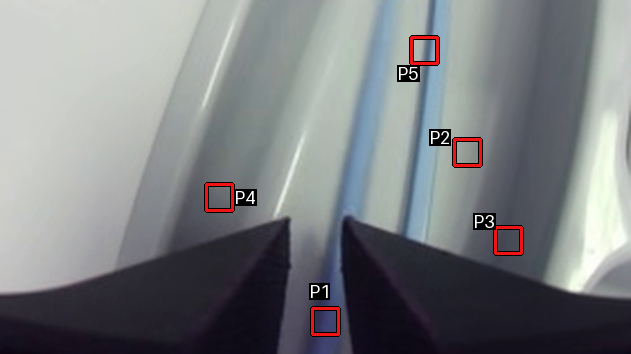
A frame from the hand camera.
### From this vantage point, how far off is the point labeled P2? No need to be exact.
Around 14 centimeters.

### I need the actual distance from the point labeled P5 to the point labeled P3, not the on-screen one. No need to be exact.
Around 6 centimeters.

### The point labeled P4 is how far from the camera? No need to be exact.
Around 12 centimeters.

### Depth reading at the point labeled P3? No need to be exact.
Around 12 centimeters.

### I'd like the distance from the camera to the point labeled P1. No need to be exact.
Around 13 centimeters.

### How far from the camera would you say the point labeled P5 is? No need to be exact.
Around 15 centimeters.

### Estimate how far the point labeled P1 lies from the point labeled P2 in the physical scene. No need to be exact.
Around 6 centimeters.

